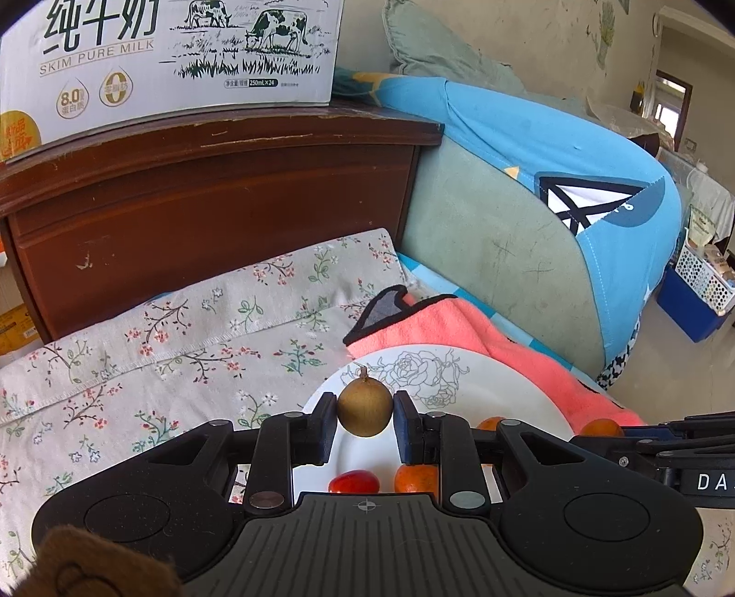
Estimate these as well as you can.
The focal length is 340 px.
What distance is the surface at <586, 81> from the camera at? It's about 1.160 m away.
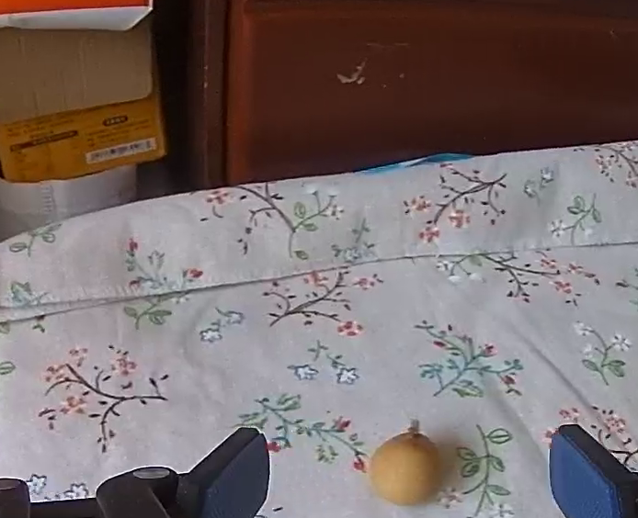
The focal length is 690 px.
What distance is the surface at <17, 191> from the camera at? It's about 0.481 m away.
